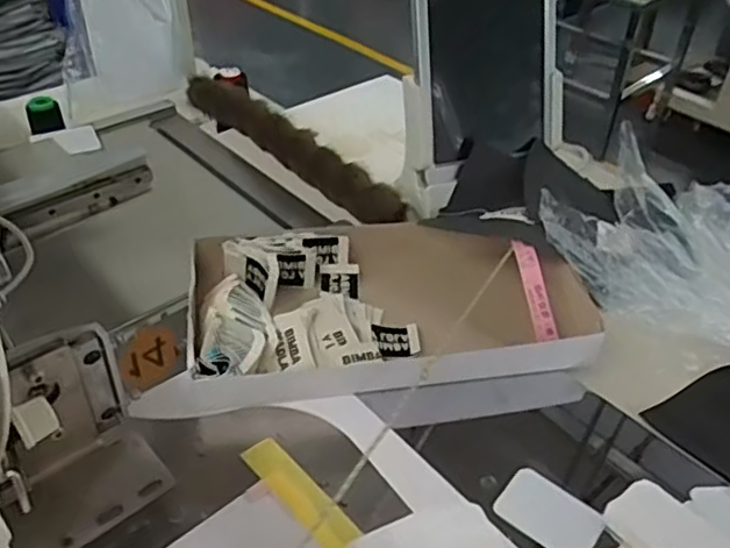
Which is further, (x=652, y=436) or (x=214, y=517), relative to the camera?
(x=652, y=436)

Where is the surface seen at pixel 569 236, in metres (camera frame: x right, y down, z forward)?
(0.179, -0.033, 0.611)

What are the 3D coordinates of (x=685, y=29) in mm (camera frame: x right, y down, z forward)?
(1079, -822, 2325)

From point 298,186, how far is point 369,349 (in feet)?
0.871

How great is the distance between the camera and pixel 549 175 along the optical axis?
680mm

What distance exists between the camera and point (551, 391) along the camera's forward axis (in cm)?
51.9

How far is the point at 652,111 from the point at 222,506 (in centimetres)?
241.2

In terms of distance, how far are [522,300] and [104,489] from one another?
1.123ft

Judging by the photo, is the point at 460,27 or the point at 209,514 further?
the point at 460,27

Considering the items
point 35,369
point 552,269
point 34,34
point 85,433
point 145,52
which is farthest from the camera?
point 34,34

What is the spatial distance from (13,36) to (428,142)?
1216 mm

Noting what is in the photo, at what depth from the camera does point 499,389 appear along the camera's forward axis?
52.5 centimetres

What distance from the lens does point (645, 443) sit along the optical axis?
490 mm

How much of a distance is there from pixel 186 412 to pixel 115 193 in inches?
9.27

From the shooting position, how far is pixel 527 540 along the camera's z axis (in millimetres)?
436

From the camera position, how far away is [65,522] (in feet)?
1.297

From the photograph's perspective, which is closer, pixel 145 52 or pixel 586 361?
pixel 586 361

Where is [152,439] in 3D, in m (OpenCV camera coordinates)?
(-0.144, 0.112, 0.482)

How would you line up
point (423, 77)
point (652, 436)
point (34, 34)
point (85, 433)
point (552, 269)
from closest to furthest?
point (85, 433), point (652, 436), point (552, 269), point (423, 77), point (34, 34)

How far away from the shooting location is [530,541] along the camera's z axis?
0.435m

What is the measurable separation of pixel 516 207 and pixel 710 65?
91.72 inches

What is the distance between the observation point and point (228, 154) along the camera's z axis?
2.568ft

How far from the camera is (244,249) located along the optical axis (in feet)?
1.895
